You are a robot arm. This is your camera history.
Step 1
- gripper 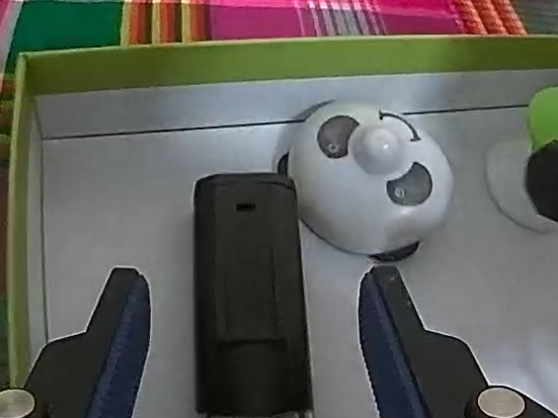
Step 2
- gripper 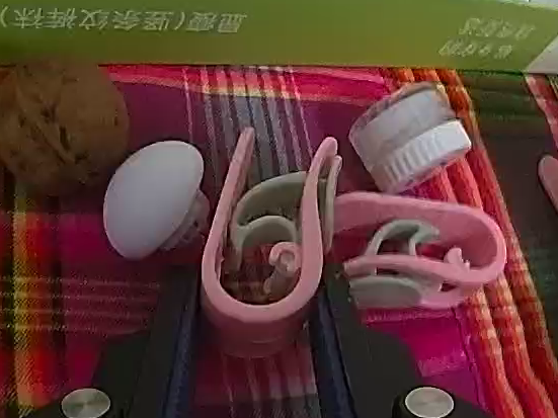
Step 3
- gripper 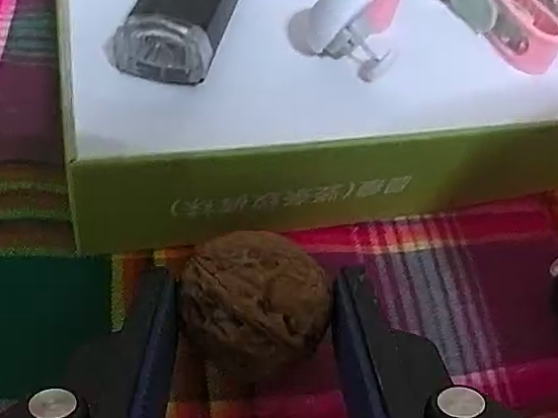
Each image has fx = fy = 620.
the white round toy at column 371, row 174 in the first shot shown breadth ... 0.045 metres
